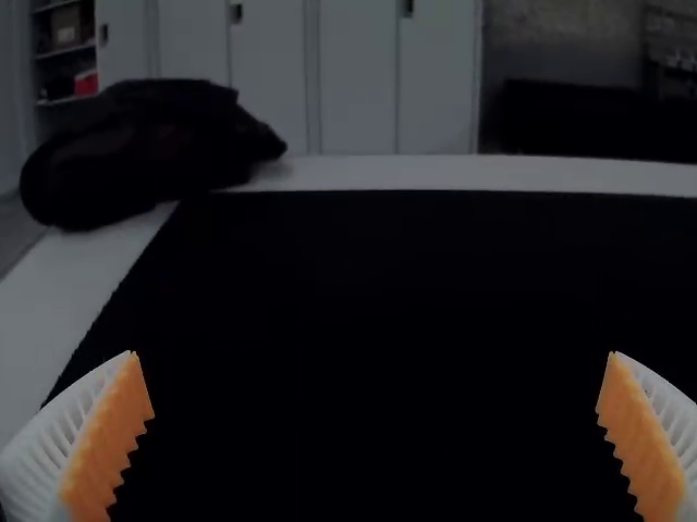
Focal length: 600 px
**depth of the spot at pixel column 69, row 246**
Its depth is about 28.4 in.

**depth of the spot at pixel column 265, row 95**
Its depth is about 117.3 in.

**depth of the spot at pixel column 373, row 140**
Its depth is about 122.6 in.

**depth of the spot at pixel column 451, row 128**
Its depth is about 122.4 in.

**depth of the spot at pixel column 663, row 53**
Its depth is about 135.4 in.

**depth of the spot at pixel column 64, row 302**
Its depth is about 22.7 in.

